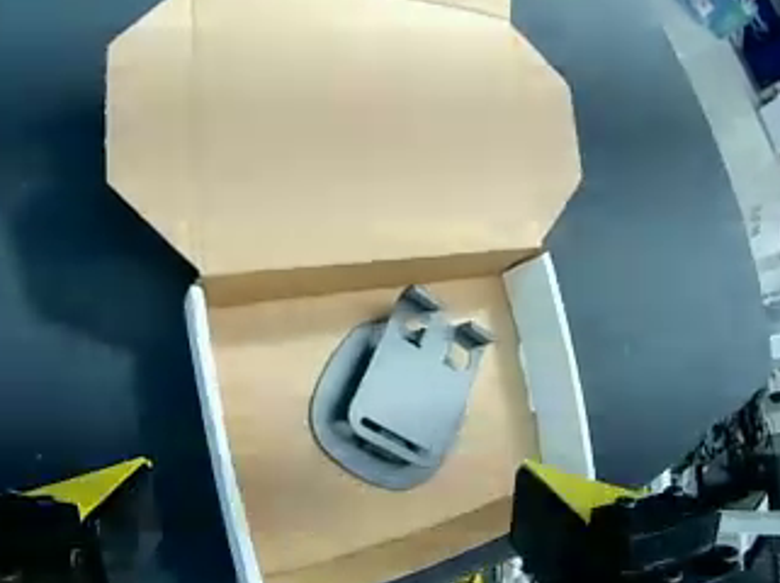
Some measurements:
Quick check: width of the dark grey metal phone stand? 74 millimeters
